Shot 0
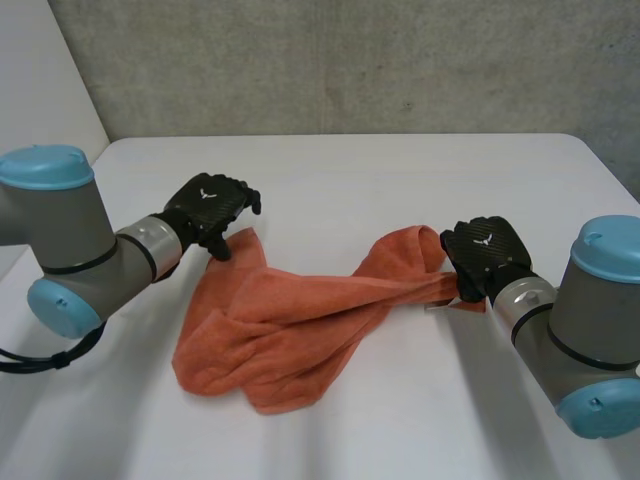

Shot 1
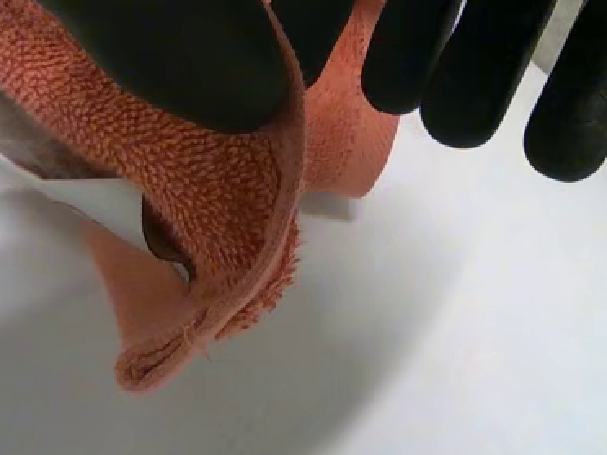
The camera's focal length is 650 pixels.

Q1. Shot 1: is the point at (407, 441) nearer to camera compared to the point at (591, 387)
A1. yes

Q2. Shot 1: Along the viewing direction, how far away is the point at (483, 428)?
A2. Approximately 26.7 centimetres.

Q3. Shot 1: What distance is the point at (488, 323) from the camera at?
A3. I'd say 30.2 centimetres.

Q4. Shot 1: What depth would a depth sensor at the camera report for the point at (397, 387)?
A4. Depth: 25.8 centimetres.

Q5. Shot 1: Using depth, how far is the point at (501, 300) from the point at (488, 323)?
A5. Approximately 1.9 centimetres.

